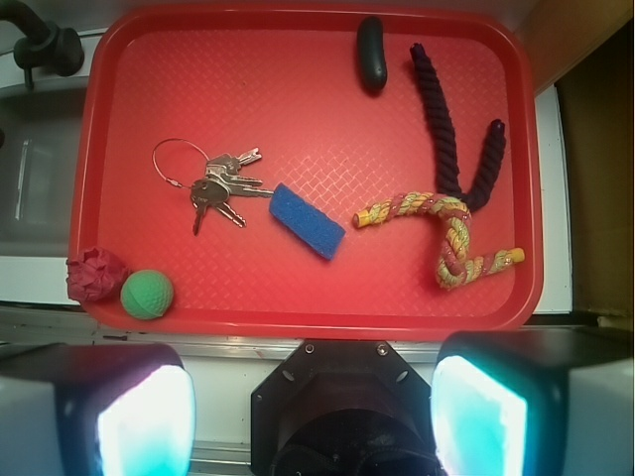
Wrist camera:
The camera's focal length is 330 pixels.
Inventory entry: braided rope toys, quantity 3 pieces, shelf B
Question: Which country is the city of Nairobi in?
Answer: Kenya

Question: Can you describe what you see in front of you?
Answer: A red tray holds a bunch of keys on a wire ring, a blue block, a dark green elongated object, a green ball and a crumpled red item. Two pieces of rope, one dark and one multicolored, lie on the right side. The tips of a gripper glow pale cyan at the bottom of the view.

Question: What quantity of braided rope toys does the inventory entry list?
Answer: 3 pieces

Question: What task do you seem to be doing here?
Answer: Picking objects from a tray

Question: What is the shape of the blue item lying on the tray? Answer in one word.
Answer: Rectangular

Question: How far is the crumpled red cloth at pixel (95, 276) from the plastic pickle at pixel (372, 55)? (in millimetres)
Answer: 306

